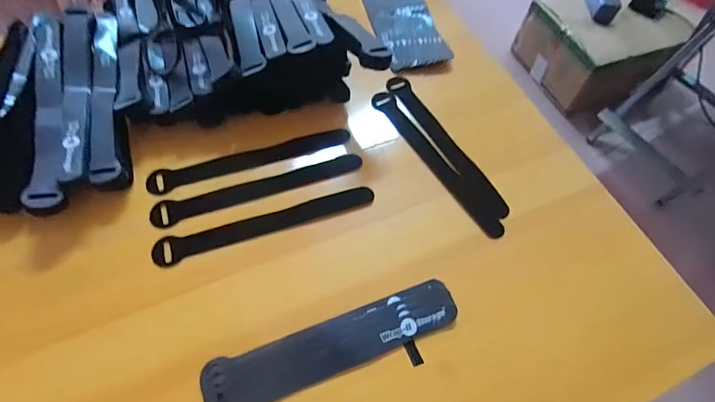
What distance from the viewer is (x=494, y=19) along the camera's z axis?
187.9 centimetres

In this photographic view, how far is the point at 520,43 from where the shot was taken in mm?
1207

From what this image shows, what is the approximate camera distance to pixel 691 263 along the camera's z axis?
1.049 m

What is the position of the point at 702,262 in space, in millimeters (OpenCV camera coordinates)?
(852, 153, 1026)

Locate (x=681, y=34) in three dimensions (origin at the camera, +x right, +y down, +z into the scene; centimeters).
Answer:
(85.3, -43.9, 108.3)

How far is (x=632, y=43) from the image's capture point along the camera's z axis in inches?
46.22

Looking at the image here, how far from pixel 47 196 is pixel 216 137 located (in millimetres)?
151

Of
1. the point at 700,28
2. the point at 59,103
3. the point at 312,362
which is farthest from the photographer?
the point at 700,28

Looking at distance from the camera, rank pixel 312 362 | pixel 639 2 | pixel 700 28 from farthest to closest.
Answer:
pixel 639 2 > pixel 700 28 > pixel 312 362

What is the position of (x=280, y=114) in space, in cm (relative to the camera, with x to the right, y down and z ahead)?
(-8.3, -9.2, 43.1)

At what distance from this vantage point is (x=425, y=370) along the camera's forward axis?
12.39 inches

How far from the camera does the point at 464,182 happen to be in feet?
1.306

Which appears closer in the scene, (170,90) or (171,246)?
(171,246)

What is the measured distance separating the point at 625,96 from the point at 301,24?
1005mm

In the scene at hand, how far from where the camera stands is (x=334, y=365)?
32.3 centimetres

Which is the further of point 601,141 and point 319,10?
point 601,141

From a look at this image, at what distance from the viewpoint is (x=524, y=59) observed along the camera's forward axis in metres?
1.225

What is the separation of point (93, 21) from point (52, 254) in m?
0.229

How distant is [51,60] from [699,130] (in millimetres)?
1506

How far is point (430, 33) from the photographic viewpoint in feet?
1.656

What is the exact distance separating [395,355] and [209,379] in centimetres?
14.0

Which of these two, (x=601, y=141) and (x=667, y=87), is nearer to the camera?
(x=601, y=141)

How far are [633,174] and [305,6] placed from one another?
40.65 inches
